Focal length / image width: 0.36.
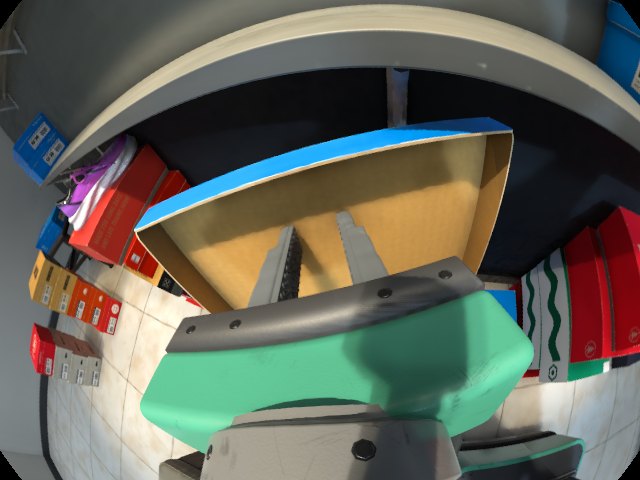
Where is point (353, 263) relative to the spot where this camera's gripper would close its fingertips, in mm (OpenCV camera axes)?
(17, 17, -78)

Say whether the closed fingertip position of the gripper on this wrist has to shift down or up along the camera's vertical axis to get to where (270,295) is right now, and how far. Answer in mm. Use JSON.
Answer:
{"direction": "down", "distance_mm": 31}

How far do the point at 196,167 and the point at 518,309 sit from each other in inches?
42.19

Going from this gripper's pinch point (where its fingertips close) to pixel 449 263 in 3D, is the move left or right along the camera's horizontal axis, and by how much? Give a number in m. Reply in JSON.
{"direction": "right", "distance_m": 0.045}

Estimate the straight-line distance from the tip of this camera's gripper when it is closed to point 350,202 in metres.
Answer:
0.035

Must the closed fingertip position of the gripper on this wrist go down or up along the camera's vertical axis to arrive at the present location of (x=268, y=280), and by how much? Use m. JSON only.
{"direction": "down", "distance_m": 0.026}

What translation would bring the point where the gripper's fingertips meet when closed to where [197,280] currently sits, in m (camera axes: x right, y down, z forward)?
(-0.119, 0.045, 0.016)

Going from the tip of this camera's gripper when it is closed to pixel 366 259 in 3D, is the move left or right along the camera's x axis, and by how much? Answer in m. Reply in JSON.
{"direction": "right", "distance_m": 0.023}

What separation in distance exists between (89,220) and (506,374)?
26.61 inches

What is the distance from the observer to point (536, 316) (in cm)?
42.1

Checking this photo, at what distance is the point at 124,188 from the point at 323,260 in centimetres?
51.9

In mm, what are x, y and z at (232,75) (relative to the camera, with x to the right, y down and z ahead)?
(-52, -98, 106)

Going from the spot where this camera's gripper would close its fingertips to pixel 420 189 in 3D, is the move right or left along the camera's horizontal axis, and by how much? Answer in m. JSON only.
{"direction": "right", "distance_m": 0.083}

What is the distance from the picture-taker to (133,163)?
413mm

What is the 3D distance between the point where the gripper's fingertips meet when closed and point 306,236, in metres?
0.013

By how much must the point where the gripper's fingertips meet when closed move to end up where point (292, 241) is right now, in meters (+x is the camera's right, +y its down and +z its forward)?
(-0.018, 0.007, -0.028)

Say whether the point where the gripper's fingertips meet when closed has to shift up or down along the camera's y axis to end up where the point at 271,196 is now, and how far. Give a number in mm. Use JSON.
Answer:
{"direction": "up", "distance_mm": 26}

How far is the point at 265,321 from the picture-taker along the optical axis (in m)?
0.070

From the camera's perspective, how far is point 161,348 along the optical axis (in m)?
0.795

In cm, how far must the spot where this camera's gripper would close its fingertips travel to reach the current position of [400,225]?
7.4
